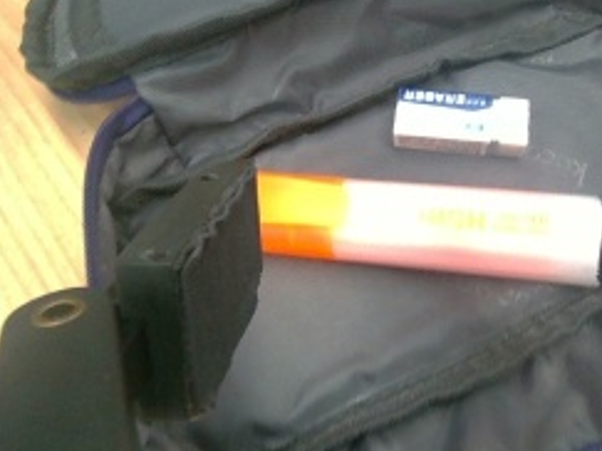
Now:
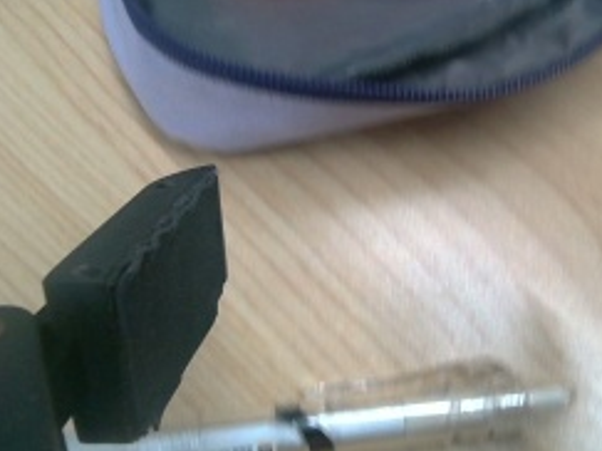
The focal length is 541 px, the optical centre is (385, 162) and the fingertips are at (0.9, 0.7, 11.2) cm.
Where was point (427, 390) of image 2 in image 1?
out of view
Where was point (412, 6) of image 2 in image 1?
[429, 303]
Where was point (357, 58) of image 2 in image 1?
[358, 385]
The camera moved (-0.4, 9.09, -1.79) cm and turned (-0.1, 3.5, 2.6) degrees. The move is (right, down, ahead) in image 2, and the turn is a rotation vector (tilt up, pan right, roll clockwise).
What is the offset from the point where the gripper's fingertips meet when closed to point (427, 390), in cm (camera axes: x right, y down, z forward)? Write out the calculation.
In image 1: out of view, so can't triangulate
Depth by eye ≈ 12.0 cm
Right of the camera = (x − centre x) × depth ÷ focal length = (427 − 385) × 12.0 ÷ 541 = 0.9 cm
Down from the camera = (y − centre y) × depth ÷ focal length = (390 − 162) × 12.0 ÷ 541 = 5.1 cm
Offset = (right, down, depth) − fingertips = (0.9, 5.1, 12.0) − (0.9, 0.7, 11.2) = (0.0, 4.4, 0.8) cm
Between the fingers? no
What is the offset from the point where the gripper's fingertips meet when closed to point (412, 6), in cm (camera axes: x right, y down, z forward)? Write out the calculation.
In image 1: (429, 303)
Lens distortion: small
Corrected for the turn = (429, 303) rotated by (0.1, -3.5, -2.6) degrees = (402, 300)
Parallax in y = 300 − 6 = 294 px
Pixels from centre = 300 − 162 = 138 px
Depth = (focal length × move down − pixels from centre × move ahead) ÷ parallax = (541 × 9.09 − 138 × (-1.79)) ÷ 294 = (4917.69 − (-247.02)) ÷ 294 = 5164.71 ÷ 294 = 17.6 cm
Right of the camera = (x − centre x) × depth ÷ focal length = (412 − 385) × 17.6 ÷ 541 = 0.9 cm
Down from the camera = (y − centre y) × depth ÷ focal length = (6 − 162) × 17.6 ÷ 541 = -5.1 cm
Offset = (right, down, depth) − fingertips = (0.9, -5.1, 17.6) − (0.9, 0.7, 11.2) = (0.0, -5.8, 6.4) cm
Between the fingers? no
